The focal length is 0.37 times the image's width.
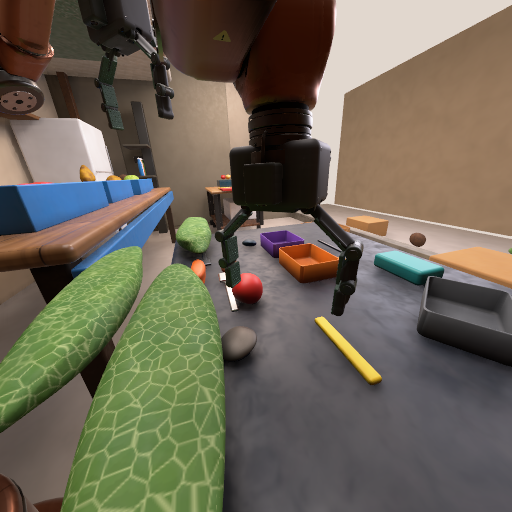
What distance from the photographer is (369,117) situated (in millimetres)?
4893

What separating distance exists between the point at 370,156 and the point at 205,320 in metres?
6.07

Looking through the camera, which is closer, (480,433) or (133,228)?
(480,433)

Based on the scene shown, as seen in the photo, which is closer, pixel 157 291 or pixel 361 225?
pixel 157 291

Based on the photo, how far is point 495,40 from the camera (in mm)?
2840

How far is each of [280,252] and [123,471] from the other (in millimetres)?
462

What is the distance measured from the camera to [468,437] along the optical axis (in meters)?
0.19

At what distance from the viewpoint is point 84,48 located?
2.31 m

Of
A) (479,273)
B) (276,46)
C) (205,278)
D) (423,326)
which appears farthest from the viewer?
(479,273)

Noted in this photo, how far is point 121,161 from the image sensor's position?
3.63 metres

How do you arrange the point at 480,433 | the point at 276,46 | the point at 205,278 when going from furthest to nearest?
1. the point at 205,278
2. the point at 480,433
3. the point at 276,46

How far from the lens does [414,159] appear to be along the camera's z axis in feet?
13.35

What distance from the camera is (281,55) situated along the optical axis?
0.533ft

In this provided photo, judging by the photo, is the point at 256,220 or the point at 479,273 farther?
the point at 256,220

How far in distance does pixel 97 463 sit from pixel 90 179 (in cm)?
304.7

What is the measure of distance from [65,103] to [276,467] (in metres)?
4.89

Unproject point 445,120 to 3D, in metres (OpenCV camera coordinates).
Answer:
(3.185, -2.277, 3.503)

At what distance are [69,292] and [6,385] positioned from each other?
0.17m

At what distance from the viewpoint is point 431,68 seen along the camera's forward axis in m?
3.59

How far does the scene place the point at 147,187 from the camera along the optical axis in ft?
7.11

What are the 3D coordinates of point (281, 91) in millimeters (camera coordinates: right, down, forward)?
(21, -137, 174)

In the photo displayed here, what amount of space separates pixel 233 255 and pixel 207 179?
13.774 ft

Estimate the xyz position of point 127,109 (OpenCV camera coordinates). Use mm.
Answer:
(-2096, -2390, 3401)
